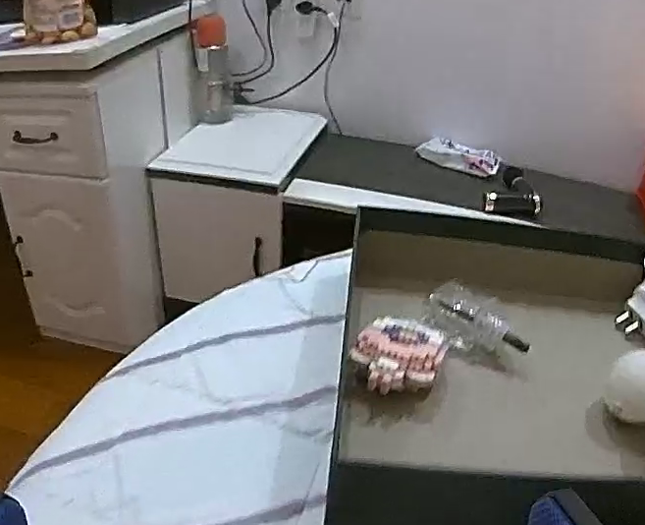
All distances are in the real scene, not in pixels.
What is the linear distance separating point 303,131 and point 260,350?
43.41 inches

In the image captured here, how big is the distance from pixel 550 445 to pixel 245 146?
1111mm

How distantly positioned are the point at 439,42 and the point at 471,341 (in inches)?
44.08

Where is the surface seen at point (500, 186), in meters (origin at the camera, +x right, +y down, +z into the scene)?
(0.393, -0.172, 1.293)

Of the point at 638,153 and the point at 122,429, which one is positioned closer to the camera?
the point at 122,429

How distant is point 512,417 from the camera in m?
0.33

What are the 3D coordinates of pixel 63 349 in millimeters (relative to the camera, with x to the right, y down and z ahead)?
(-631, 205, 1371)

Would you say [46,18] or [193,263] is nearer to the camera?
[46,18]

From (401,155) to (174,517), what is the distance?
47.72 inches

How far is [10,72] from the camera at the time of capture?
103.2 cm

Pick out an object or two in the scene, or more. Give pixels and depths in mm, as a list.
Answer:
- round striped white tabletop (188, 459): 297 mm

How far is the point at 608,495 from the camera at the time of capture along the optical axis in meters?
0.23

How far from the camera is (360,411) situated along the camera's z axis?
331mm

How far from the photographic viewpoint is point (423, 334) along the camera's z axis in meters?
0.35

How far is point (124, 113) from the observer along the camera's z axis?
1.12 m

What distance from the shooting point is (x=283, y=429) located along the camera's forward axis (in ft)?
1.05

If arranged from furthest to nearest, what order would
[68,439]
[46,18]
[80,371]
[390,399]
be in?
[80,371]
[46,18]
[390,399]
[68,439]

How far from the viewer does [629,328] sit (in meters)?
0.40
